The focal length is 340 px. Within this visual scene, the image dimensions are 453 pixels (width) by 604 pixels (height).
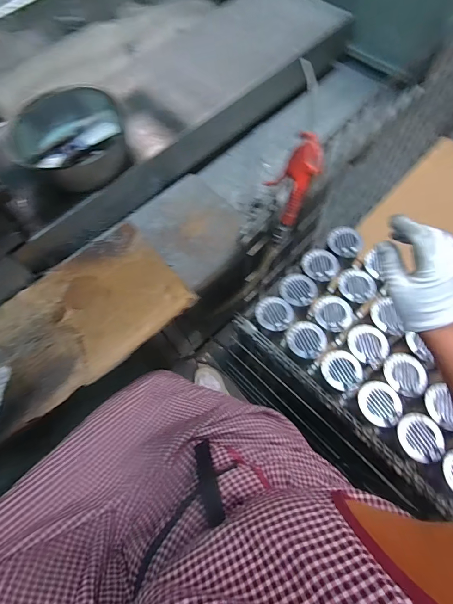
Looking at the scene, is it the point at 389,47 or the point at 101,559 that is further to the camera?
the point at 389,47

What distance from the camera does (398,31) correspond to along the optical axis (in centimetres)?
69.5

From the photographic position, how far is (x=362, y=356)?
29.91 inches

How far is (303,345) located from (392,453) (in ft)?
0.919

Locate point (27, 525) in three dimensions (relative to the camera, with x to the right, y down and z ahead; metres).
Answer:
(-0.249, 0.279, 0.423)

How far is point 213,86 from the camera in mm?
683

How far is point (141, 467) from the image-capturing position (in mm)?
510

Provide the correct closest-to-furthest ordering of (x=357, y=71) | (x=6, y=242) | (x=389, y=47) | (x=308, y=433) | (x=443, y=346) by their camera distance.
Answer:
(x=443, y=346), (x=6, y=242), (x=389, y=47), (x=357, y=71), (x=308, y=433)

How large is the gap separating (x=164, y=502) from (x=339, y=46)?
961 millimetres

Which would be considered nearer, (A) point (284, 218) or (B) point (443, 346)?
(B) point (443, 346)

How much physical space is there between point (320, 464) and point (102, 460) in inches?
13.16

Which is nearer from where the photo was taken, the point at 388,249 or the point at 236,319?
the point at 388,249

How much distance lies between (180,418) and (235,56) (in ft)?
2.393

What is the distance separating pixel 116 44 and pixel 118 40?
16 millimetres

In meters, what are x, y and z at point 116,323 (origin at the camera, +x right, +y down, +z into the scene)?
(-0.169, 0.033, 0.518)

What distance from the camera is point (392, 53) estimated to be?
2.383ft

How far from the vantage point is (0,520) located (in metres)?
0.426

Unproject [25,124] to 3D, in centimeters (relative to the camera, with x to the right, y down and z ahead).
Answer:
(-32.4, -28.7, 54.7)

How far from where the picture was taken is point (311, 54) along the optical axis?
70.0 cm

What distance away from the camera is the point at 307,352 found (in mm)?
769

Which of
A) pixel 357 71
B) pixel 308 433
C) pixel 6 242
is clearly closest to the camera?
pixel 6 242

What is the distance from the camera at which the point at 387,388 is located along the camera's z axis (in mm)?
724

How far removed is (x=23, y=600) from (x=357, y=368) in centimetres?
65.6
